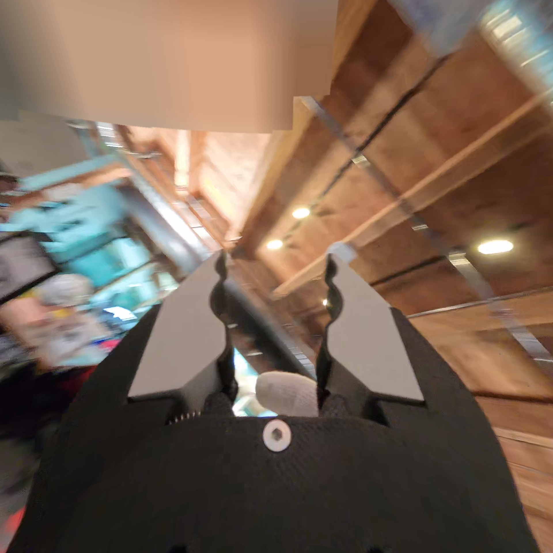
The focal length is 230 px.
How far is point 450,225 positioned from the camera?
1.96 metres

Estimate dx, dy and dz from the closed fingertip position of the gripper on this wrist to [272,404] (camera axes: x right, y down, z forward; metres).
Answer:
(-0.007, 0.233, 0.241)

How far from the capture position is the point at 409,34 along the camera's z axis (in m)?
1.50

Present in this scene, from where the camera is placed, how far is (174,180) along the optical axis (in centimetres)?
451.9

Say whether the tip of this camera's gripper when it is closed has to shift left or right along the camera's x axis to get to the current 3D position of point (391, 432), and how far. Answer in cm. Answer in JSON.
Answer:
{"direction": "right", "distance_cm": 2.5}

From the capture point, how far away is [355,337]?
7.8cm

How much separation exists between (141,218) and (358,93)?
408.9cm

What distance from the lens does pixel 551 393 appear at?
2.15 metres

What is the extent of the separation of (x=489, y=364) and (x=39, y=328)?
394.1 cm

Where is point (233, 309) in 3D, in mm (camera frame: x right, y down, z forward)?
(-840, 639, 4498)

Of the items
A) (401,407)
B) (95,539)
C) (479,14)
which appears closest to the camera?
(95,539)

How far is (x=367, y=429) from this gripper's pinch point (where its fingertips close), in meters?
0.11

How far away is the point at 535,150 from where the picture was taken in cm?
141.3

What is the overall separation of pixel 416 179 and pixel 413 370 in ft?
7.69

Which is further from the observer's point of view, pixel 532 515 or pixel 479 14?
pixel 532 515

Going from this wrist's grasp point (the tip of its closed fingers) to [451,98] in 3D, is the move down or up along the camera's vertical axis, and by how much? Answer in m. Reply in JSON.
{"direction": "up", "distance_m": 1.163}

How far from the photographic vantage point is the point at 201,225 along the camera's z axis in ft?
14.54

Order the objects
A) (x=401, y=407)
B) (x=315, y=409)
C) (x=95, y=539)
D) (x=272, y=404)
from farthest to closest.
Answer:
(x=272, y=404), (x=315, y=409), (x=401, y=407), (x=95, y=539)

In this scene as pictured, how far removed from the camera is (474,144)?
4.783 feet

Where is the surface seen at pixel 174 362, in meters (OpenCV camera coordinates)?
(-0.030, 0.025, 0.068)

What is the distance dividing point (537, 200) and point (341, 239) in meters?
1.61

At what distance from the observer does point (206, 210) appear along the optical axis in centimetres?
457.5

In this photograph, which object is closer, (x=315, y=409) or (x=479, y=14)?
(x=315, y=409)

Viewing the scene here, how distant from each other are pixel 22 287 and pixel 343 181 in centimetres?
252.4

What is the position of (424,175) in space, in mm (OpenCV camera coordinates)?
(1202, -820, 1885)

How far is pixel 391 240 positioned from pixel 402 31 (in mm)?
1572

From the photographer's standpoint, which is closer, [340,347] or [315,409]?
[340,347]
